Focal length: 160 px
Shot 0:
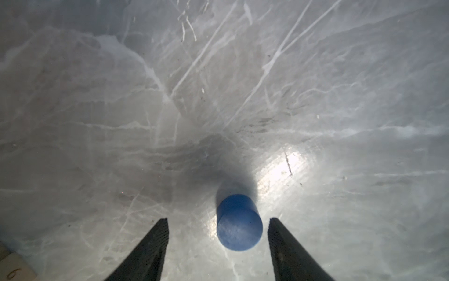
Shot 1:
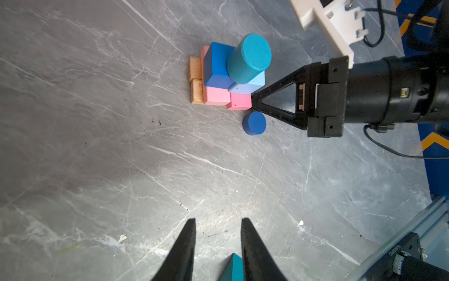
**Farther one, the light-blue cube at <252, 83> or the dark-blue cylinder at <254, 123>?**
The dark-blue cylinder.

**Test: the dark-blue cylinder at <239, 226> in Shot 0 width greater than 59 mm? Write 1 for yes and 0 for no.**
0

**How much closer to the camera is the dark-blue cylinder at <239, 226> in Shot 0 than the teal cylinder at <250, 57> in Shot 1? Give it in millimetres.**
29 mm.

